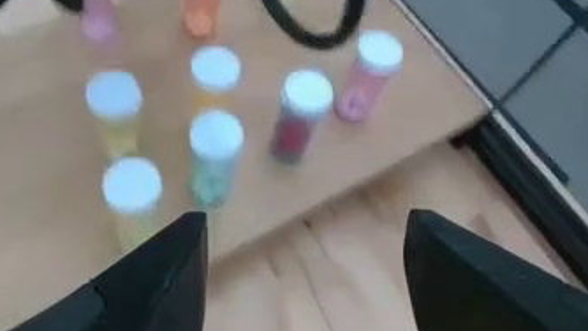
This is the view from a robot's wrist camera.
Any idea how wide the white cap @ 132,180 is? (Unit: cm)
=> 2.6
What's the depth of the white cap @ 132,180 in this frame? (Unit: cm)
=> 26.2
